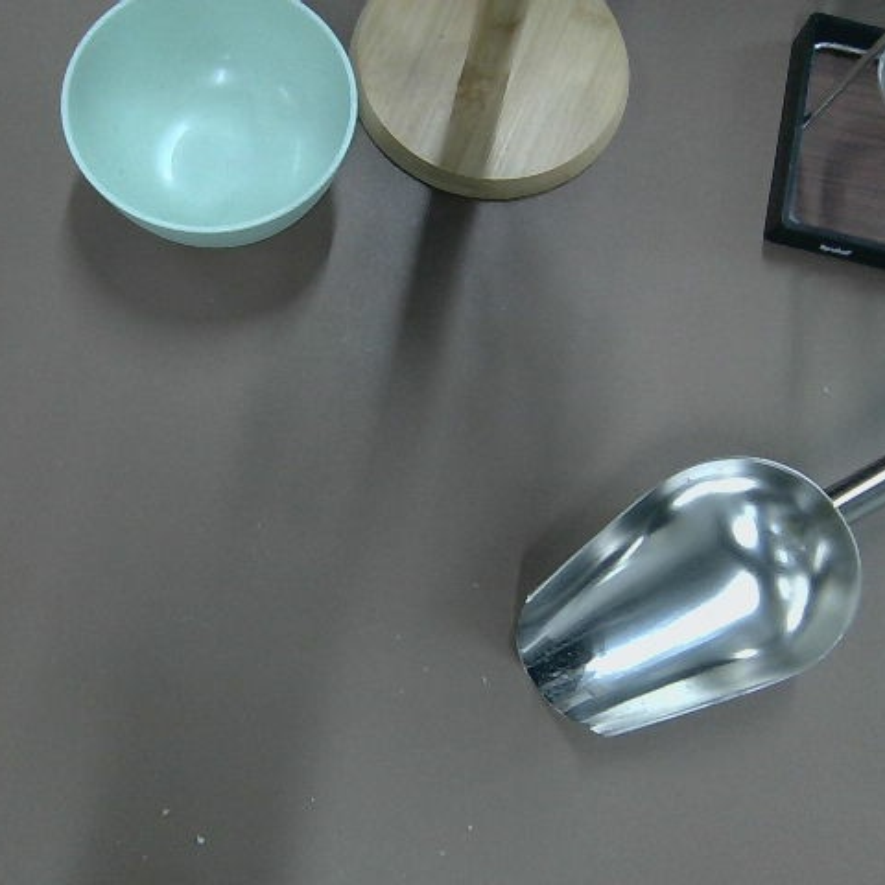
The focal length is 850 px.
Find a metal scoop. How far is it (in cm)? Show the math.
Position in the image: (719, 585)
Opposite edges: (710, 463), (782, 680)
Apparent size = √((782 − 710)² + (680 − 463)²) = 229 px
Actual size ≈ 9.7 cm
Distance = focal length × actual size ÷ apparent size = 850 × 9.7 ÷ 229 = 36.0 cm
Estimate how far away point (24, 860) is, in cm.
36.6
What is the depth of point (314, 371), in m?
0.421
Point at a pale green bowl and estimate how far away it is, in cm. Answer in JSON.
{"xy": [211, 109], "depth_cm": 43.8}
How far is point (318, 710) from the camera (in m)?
0.384
